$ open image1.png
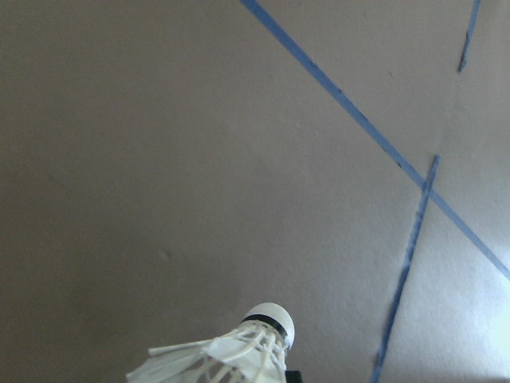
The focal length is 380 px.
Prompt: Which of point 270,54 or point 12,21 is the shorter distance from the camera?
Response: Of point 270,54 and point 12,21, the one in front from the camera's view is point 12,21.

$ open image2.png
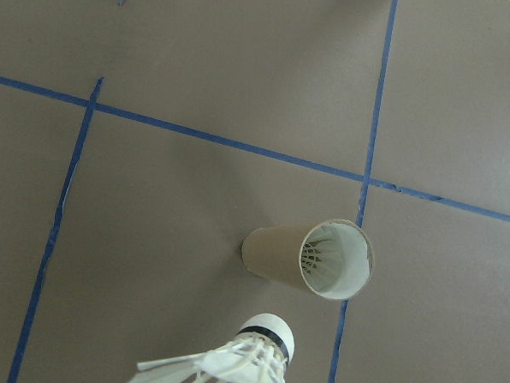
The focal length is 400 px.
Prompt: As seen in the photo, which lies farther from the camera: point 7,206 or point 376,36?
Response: Ranking point 7,206 and point 376,36 by depth, the farther comes out as point 376,36.

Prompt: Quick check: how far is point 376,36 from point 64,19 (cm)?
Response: Between point 376,36 and point 64,19, the distance is 44.2 centimetres.

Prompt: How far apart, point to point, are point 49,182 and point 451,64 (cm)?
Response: The real-world distance between point 49,182 and point 451,64 is approximately 61.8 centimetres.

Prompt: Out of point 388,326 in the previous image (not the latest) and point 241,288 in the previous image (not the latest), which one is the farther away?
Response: Of point 388,326 in the previous image (not the latest) and point 241,288 in the previous image (not the latest), the one sitting further away is point 388,326 in the previous image (not the latest).

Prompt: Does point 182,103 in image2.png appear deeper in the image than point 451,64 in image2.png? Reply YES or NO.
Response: NO.

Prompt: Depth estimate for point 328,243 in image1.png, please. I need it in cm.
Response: Point 328,243 in image1.png lies at roughly 26.5 centimetres from the camera.

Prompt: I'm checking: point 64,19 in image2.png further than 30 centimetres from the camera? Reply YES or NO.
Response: YES.

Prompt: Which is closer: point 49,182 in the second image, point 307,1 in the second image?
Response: Between point 307,1 in the second image and point 49,182 in the second image, the nearer to the camera turns out to be point 49,182 in the second image.

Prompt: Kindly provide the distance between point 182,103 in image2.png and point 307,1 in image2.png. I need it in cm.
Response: distance from point 182,103 in image2.png to point 307,1 in image2.png is roughly 24.8 centimetres

